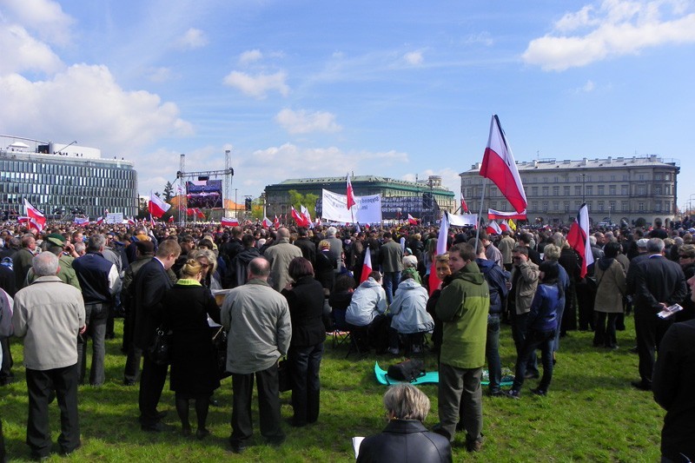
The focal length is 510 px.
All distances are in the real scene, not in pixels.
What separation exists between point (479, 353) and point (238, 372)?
2.57m

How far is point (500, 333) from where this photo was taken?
1048 centimetres

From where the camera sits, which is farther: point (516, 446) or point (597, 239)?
point (597, 239)

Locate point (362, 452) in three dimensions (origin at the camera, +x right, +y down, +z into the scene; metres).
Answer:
(0.09, 1.27, 2.91)

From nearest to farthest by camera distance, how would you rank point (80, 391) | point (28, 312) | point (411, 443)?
point (411, 443) → point (28, 312) → point (80, 391)

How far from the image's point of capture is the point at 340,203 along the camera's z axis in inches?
766

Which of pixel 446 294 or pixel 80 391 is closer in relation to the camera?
pixel 446 294

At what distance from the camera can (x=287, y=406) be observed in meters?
6.75

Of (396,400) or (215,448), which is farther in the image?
(215,448)

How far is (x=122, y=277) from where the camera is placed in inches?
365

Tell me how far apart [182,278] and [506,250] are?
9.78m

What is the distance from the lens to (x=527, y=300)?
292 inches

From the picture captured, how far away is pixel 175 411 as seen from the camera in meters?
6.54

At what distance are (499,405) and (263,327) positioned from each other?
3.46 metres

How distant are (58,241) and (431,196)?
2362 inches

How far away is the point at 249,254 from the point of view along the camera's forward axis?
9.59 metres

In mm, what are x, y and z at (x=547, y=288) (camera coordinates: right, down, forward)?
(2610, 747, 6621)

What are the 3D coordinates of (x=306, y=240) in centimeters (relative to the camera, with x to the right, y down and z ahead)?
(-90, 19, 1112)

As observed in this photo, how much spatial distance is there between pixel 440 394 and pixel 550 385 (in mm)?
2901

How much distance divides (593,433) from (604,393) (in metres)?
1.46

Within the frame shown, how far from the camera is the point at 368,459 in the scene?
9.42 ft

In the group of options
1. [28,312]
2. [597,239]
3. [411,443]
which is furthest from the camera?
[597,239]

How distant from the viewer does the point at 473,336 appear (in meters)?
5.29
